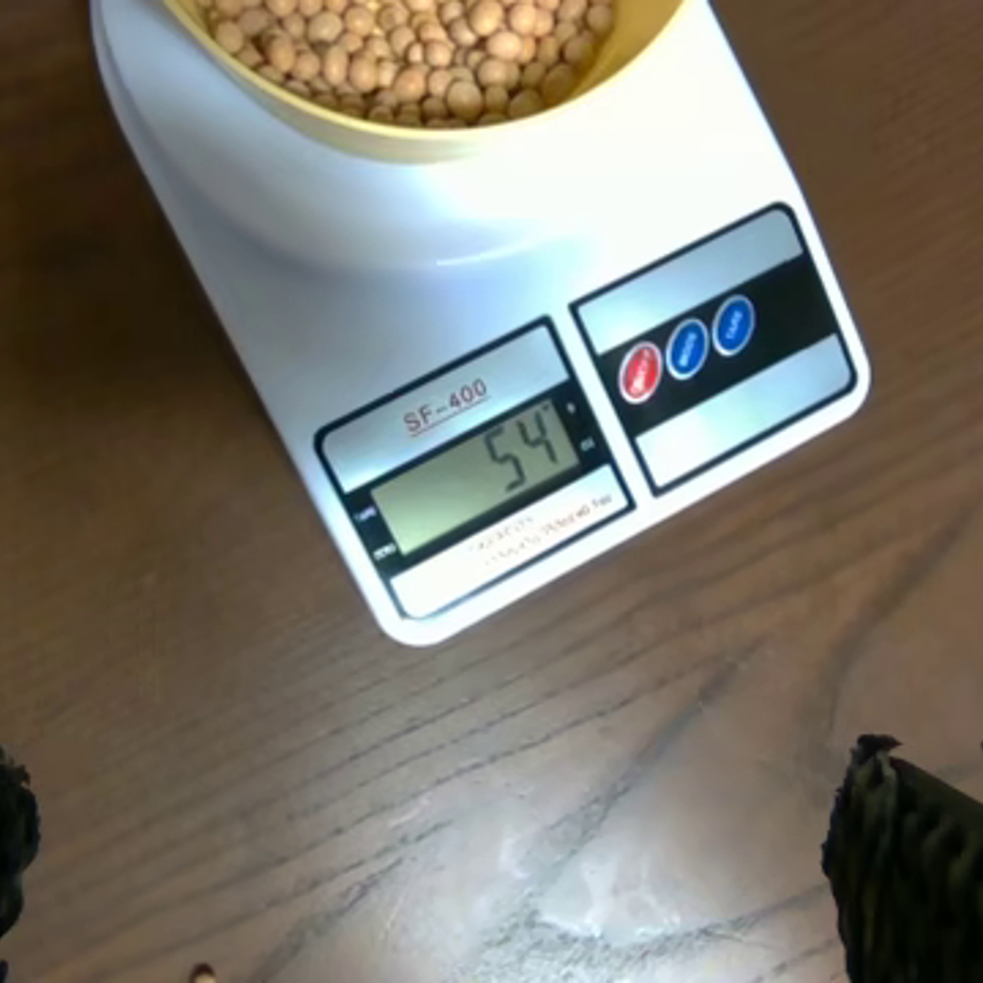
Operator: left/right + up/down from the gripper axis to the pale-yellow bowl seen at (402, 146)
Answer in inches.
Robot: 0.3 left, 2.2 up
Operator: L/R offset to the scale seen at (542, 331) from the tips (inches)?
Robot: 1.0 right
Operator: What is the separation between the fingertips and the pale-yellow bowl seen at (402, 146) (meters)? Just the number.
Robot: 0.139
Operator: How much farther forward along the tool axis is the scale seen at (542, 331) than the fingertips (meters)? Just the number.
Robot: 0.149
